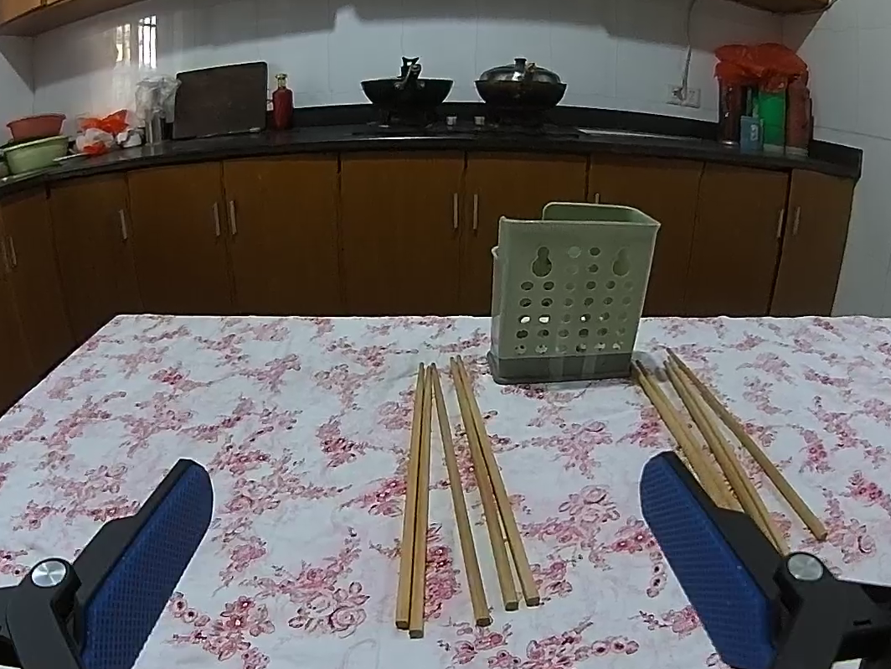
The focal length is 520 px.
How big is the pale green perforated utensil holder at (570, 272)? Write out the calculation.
Physical size ≈ 15.6 cm
Edges: (569, 380), (578, 204)
Size in pixels = √((578 − 569)² + (380 − 204)²) = 176 px
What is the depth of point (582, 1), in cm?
178.6
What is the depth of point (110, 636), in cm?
6.2
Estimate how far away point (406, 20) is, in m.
1.83
